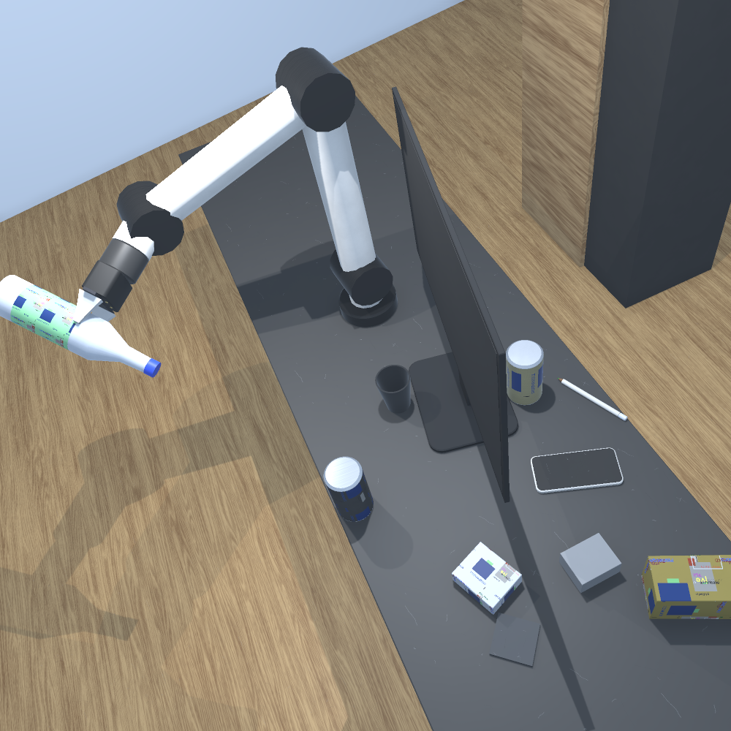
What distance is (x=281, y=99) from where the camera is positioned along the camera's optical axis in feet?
3.72

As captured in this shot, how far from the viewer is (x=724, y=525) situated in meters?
1.82

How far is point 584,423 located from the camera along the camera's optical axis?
4.221 feet

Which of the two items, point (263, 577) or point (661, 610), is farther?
point (263, 577)

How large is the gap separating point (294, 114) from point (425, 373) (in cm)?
55.2

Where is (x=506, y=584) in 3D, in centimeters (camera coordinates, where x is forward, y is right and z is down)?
(110.3, 22.0, 34.3)

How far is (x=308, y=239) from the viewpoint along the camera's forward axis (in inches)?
68.13

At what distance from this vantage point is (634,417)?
6.764 feet

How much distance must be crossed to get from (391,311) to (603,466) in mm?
546

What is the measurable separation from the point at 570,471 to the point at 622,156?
1.13 metres

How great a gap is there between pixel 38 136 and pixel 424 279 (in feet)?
7.60

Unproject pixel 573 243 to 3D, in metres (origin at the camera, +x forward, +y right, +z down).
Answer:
(2.419, 0.715, -0.418)

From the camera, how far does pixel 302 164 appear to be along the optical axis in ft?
6.31

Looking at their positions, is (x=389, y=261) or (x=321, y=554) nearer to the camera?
(x=389, y=261)

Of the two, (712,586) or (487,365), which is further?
(712,586)

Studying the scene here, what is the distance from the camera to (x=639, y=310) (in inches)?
90.41

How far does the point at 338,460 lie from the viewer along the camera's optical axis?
46.66 inches
